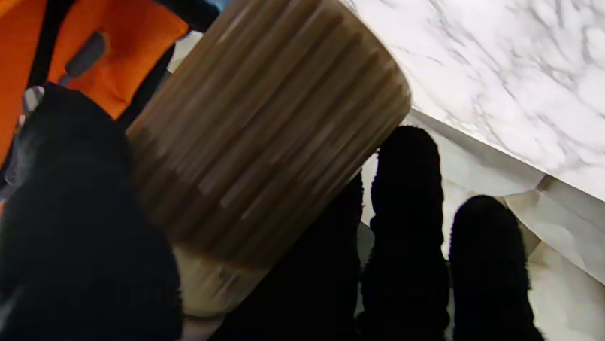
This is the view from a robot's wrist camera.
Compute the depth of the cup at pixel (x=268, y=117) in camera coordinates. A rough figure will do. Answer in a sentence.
From the lens, the cup at pixel (x=268, y=117) is about 9 centimeters away.
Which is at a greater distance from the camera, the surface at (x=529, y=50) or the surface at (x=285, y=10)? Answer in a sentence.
Of the surface at (x=529, y=50) and the surface at (x=285, y=10), the one with the larger depth is the surface at (x=529, y=50).
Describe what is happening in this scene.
A rounded object with a grooved surface is held close to the camera between dark, fuzzy-looking fingers. Behind it there is a white surface with grey marble veining on the right and some bright orange material at the upper left.
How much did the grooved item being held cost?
The photo can't tell us that.
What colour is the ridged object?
The ridged object is brown.
